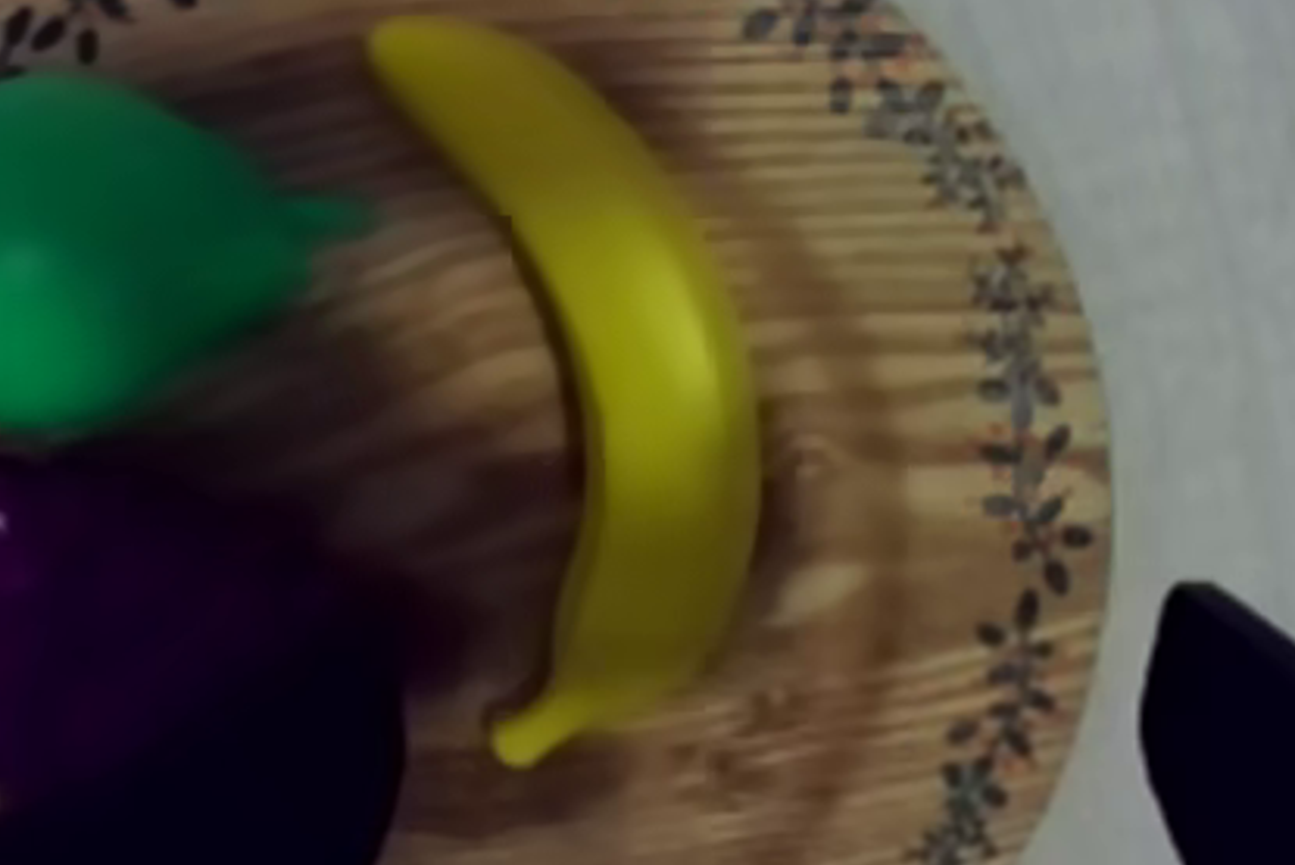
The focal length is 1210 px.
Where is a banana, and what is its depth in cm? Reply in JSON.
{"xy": [538, 145], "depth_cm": 22.8}
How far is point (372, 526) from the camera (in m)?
0.257
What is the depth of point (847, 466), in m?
0.278
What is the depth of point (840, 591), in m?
0.281
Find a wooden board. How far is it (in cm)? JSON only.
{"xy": [809, 813], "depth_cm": 28.3}
